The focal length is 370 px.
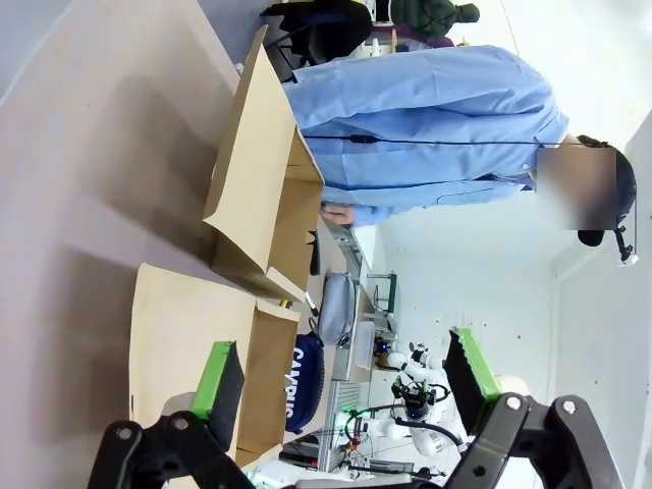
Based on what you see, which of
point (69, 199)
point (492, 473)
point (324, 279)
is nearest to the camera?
point (492, 473)

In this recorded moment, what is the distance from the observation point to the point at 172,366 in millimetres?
299

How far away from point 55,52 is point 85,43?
0.037 meters

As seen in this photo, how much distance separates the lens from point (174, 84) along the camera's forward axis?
1.273 ft

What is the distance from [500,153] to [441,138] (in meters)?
0.152

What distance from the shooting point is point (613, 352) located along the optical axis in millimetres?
1883

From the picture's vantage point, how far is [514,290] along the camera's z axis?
10.666 ft

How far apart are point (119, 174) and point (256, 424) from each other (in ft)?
1.317

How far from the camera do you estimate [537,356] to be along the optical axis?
2.860m

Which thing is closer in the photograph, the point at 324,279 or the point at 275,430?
the point at 275,430

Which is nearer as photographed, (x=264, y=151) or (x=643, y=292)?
(x=264, y=151)

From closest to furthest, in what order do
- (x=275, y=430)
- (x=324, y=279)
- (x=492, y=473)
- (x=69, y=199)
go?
1. (x=492, y=473)
2. (x=69, y=199)
3. (x=275, y=430)
4. (x=324, y=279)

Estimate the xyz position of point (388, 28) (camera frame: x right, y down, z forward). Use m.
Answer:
(0.417, -1.476, 2.131)

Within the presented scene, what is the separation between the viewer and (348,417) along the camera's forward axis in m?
2.142

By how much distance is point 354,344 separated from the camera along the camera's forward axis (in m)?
2.208

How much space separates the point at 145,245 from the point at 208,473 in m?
0.349

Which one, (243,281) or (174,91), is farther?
(243,281)

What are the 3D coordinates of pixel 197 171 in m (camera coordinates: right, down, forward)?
(-0.167, -0.102, 0.454)

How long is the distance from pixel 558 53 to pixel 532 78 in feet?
5.967

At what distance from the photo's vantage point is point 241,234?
0.382m

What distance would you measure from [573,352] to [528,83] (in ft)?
8.764

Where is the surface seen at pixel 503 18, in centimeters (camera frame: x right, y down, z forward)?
(112.1, -145.7, 181.7)

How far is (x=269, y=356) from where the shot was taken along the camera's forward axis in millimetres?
534
